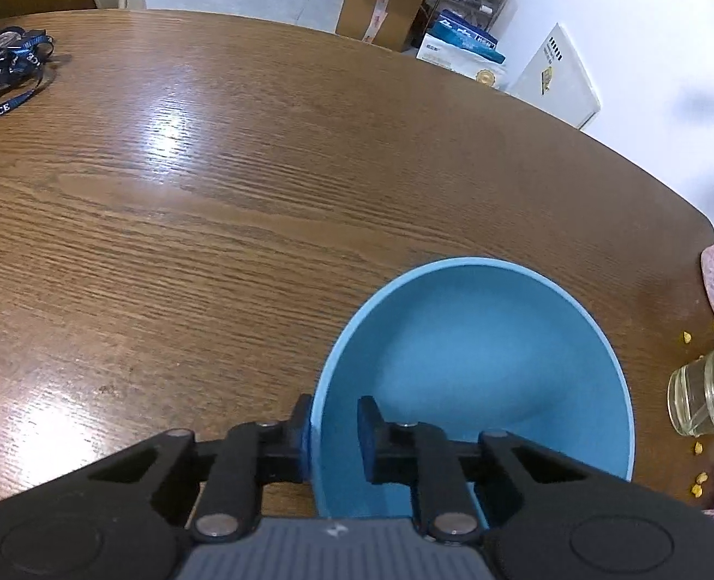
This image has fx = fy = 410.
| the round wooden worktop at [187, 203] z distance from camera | 22 centimetres. |
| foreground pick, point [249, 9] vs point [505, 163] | Point [505, 163]. |
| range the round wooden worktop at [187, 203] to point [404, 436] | 18 centimetres. |
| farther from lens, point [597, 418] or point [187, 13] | Point [187, 13]. |
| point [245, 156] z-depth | 24 centimetres. |
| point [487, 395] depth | 19 centimetres. |
